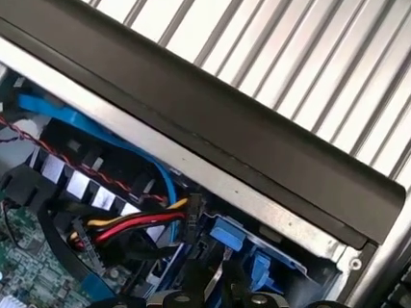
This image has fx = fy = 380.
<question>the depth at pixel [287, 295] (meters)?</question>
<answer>Close to 0.216 m.</answer>
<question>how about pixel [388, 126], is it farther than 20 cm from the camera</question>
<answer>yes</answer>
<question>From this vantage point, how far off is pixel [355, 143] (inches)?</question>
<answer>About 13.9 in.</answer>
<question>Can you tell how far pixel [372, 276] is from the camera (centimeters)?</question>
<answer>34.1 cm.</answer>
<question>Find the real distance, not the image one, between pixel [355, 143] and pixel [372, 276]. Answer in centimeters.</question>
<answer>Around 12.0 cm, point to point.</answer>
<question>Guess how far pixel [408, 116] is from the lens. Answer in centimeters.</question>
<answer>35.3 cm or so.</answer>
